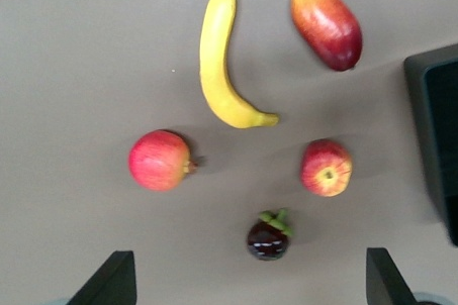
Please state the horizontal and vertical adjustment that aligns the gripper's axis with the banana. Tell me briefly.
67 millimetres to the left and 95 millimetres up.
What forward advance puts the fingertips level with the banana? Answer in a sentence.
It's 330 millimetres.
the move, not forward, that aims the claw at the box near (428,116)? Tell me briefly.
Roughly 182 millimetres to the right and 30 millimetres up.
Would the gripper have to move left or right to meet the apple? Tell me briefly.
Looks like right.
